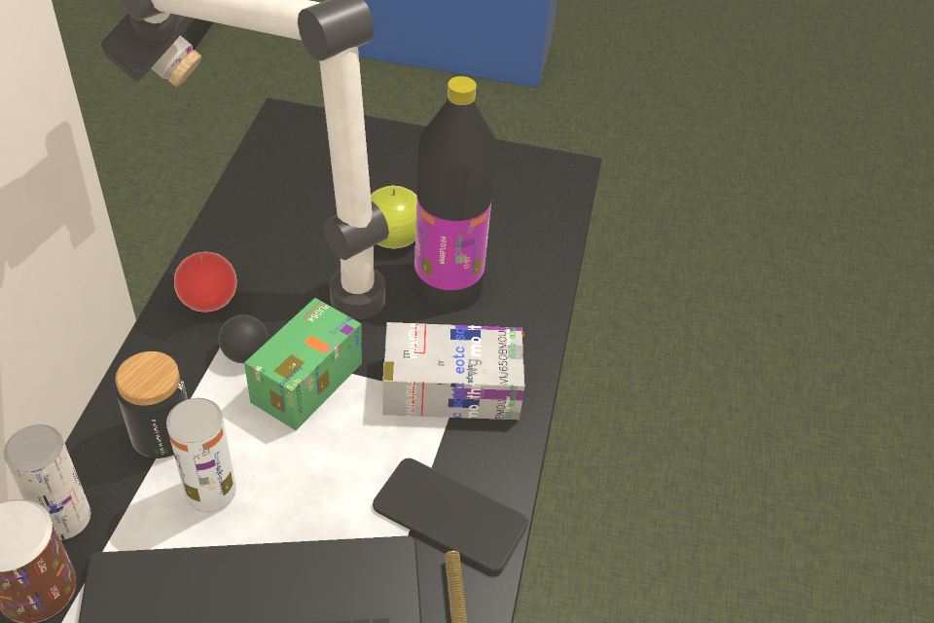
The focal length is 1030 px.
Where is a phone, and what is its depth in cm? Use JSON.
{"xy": [451, 514], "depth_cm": 108.1}
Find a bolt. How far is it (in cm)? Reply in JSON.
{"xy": [455, 587], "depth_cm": 101.6}
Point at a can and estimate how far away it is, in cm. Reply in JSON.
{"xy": [32, 564], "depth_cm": 91.7}
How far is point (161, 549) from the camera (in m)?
1.030
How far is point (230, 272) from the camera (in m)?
1.239
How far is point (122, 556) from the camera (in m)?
1.022
